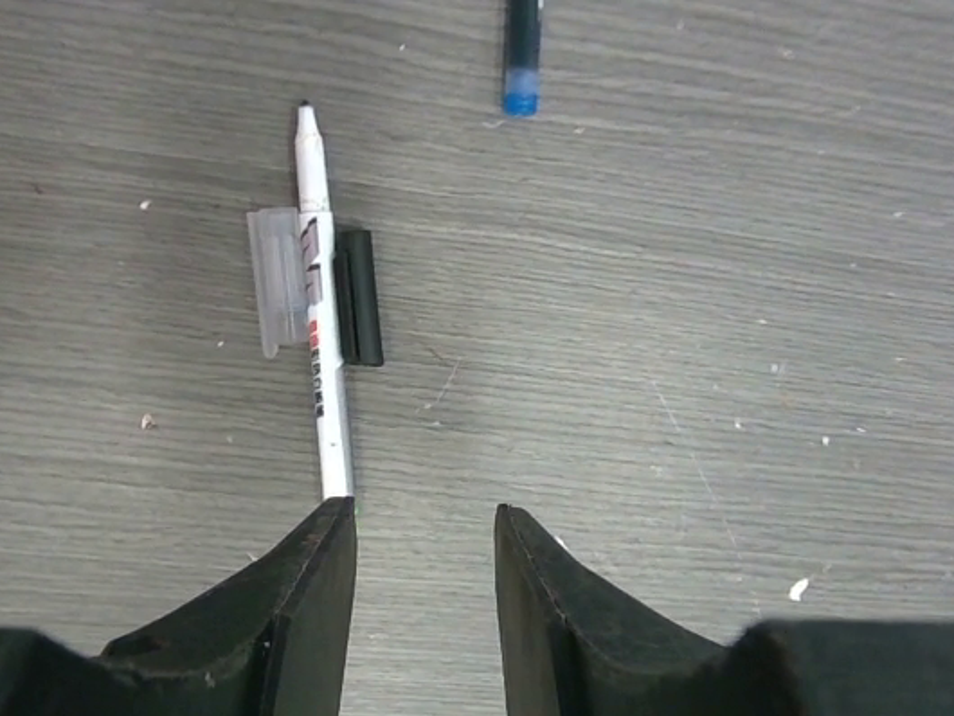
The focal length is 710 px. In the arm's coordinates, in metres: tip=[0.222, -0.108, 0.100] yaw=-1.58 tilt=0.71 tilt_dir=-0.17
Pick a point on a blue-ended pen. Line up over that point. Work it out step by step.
Blue-ended pen: at (522, 35)
Going straight down, the gripper lands at: (390, 440)
Error right in the picture ≈ 0.037 m
Error up in the picture ≈ 0.120 m
Picture right, in the arm's axes = (cos(yaw), sin(yaw)) = (cos(-1.58), sin(-1.58)) = (-0.009, -1.000)
Picture up, in the arm's axes = (-sin(yaw), cos(yaw)) = (1.000, -0.009)
Move = error right × picture right + error up × picture up = 0.037 × (-0.009, -1.000) + 0.120 × (1.000, -0.009) = (0.120, -0.038) m
Target = tip + move = (0.222, -0.108) + (0.120, -0.038) = (0.342, -0.146) m
Length of the move = √(0.120² + (-0.038)²) = 0.126 m
Lined up to begin with (within 0.02 m)? 0.126 ≥ 0.02, so no
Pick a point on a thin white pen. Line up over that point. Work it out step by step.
Thin white pen: at (317, 232)
Going straight down, the gripper lands at: (390, 440)
Error right in the picture ≈ -0.022 m
Error up in the picture ≈ 0.064 m
Picture right, in the arm's axes = (cos(yaw), sin(yaw)) = (cos(-1.58), sin(-1.58)) = (-0.009, -1.000)
Picture up, in the arm's axes = (-sin(yaw), cos(yaw)) = (1.000, -0.009)
Move = error right × picture right + error up × picture up = -0.022 × (-0.009, -1.000) + 0.064 × (1.000, -0.009) = (0.064, 0.021) m
Target = tip + move = (0.222, -0.108) + (0.064, 0.021) = (0.286, -0.087) m
Length of the move = √(0.064² + 0.021²) = 0.067 m
Lined up to begin with (within 0.02 m)? 0.067 ≥ 0.02, so no
